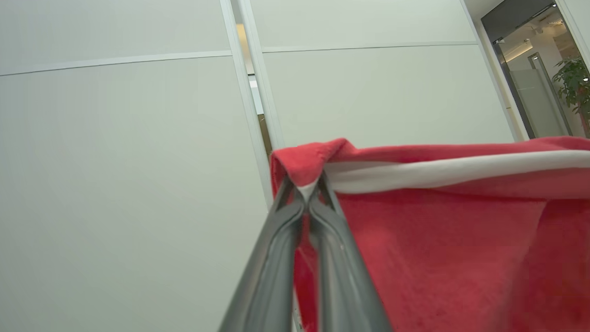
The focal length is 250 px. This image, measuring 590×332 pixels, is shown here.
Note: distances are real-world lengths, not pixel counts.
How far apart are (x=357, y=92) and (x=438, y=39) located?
0.477m

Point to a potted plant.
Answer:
(578,84)

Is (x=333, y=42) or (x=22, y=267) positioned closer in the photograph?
(x=22, y=267)

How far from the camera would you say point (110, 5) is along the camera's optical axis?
25.71 inches

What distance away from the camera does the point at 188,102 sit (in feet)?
2.199

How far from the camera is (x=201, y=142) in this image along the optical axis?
0.661 meters

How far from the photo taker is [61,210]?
1.823 ft

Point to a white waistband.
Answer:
(458, 169)

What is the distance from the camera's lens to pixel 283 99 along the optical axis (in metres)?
0.748

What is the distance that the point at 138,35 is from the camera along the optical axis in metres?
0.662

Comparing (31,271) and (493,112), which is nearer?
(31,271)

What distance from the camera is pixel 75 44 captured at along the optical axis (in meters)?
0.614

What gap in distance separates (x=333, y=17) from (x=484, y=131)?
0.709m

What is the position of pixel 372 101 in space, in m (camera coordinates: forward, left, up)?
(0.829, -0.257, 0.216)

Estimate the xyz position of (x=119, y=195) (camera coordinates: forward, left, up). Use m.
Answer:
(0.592, 0.415, -0.070)

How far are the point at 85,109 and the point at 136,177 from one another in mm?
209

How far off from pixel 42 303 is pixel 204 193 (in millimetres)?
405

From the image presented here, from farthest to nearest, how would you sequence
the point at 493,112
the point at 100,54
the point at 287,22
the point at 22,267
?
the point at 493,112
the point at 287,22
the point at 100,54
the point at 22,267

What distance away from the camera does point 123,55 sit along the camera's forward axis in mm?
643
